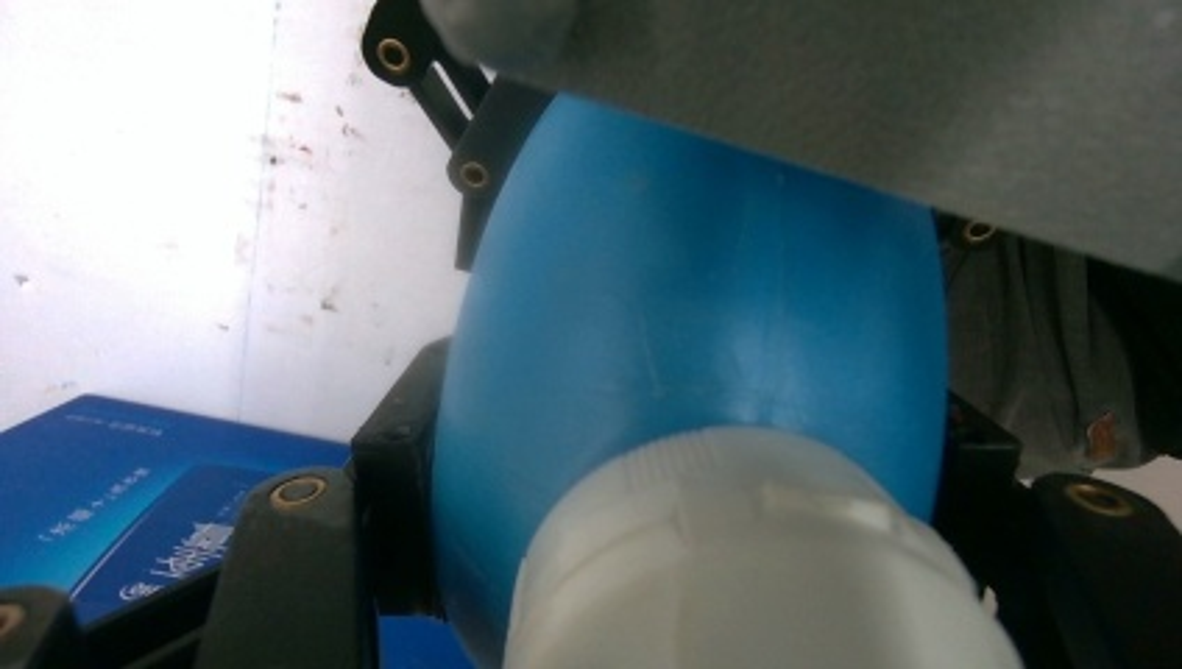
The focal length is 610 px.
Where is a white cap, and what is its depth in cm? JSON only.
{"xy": [728, 553], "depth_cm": 4.8}
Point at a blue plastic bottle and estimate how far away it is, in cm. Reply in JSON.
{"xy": [703, 291], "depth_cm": 6.3}
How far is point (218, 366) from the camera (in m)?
0.329
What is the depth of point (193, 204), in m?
0.303
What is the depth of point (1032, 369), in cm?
39.4
